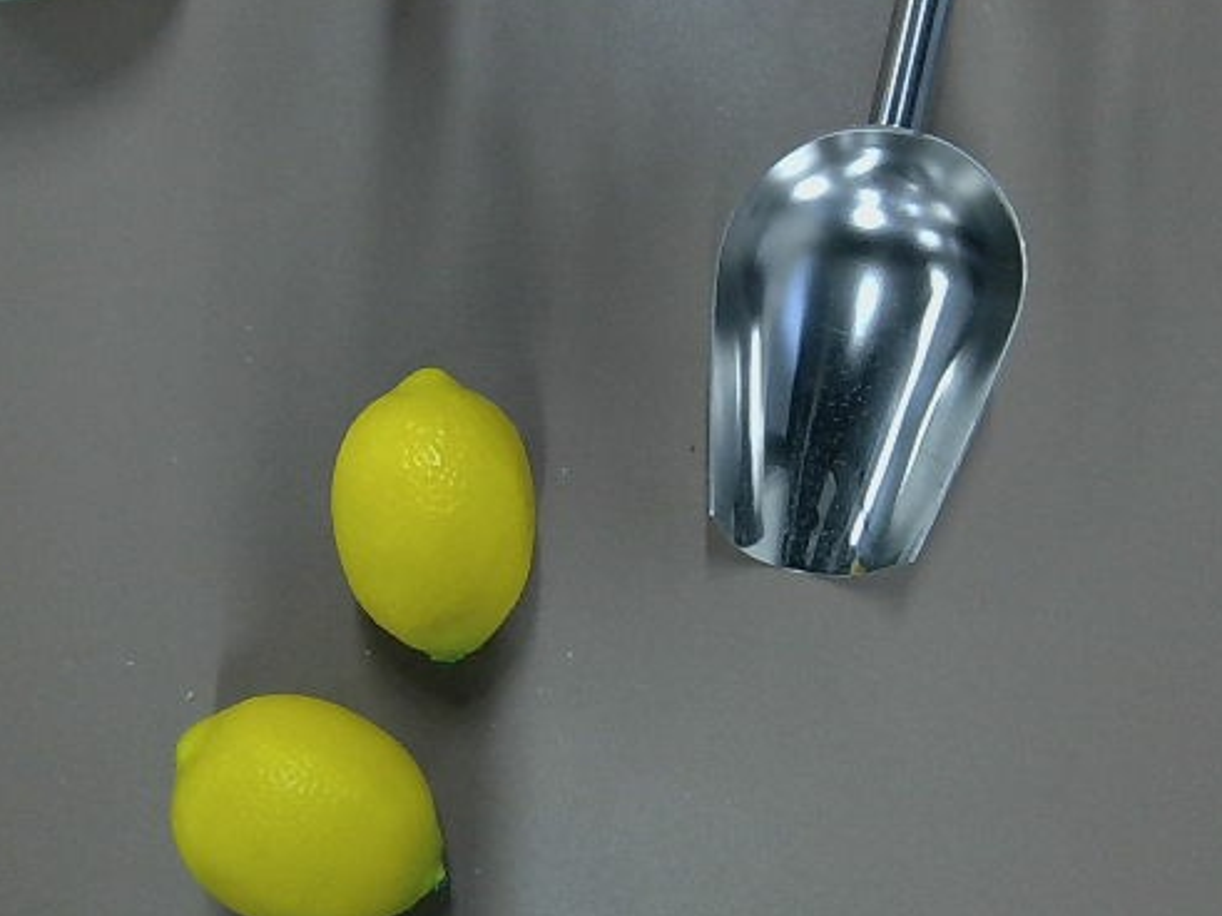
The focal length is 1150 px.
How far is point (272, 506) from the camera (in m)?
0.41
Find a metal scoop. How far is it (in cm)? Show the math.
Location: (869, 257)
Endpoints: (775, 165), (1023, 261)
Apparent size = sqrt((1023 - 775)^2 + (261 - 165)^2) = 266 px
Physical size ≈ 8.4 cm
Depth = focal length * physical size / apparent size = 1150 * 8.4 / 266 = 36.3 cm
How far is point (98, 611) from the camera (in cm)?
41.0
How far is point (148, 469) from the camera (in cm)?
41.4
